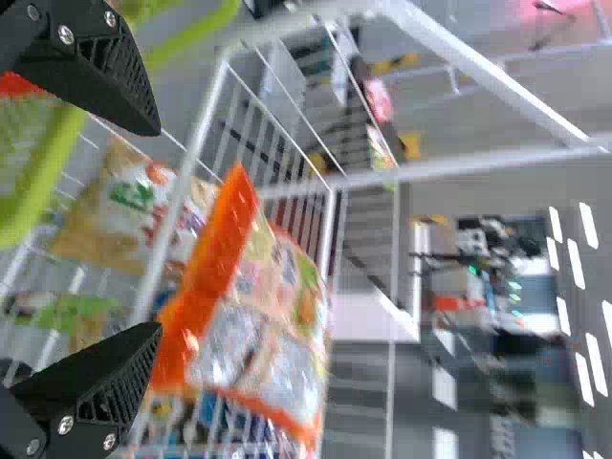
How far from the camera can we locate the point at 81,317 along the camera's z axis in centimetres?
47.2

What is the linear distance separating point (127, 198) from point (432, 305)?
596.6 centimetres

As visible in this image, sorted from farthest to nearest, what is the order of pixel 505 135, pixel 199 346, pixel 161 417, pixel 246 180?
pixel 505 135 > pixel 161 417 > pixel 246 180 > pixel 199 346

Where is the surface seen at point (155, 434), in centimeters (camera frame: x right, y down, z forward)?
(-16.1, 21.6, 38.7)

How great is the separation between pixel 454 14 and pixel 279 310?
2.36 meters

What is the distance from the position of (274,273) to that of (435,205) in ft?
7.11

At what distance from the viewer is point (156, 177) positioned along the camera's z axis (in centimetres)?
52.1

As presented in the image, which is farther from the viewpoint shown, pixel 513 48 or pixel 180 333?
pixel 513 48

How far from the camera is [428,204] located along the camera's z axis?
229.4 centimetres

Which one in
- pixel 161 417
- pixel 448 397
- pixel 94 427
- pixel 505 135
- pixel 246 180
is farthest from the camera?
pixel 448 397

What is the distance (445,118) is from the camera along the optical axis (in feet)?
6.14

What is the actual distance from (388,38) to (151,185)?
2.29 meters

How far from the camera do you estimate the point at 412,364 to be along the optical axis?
4684 mm

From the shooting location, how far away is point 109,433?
0.12 metres

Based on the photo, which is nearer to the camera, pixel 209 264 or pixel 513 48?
pixel 209 264

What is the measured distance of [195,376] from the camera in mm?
227

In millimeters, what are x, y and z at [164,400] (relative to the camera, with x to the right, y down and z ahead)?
(-157, 188, 405)

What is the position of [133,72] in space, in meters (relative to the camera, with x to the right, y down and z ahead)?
(-0.064, -0.056, 0.136)

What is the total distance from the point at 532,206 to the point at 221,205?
2274 mm

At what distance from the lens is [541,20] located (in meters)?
1.77

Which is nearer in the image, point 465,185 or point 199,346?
point 199,346

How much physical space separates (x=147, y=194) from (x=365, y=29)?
2497 mm

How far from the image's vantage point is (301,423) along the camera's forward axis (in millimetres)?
332
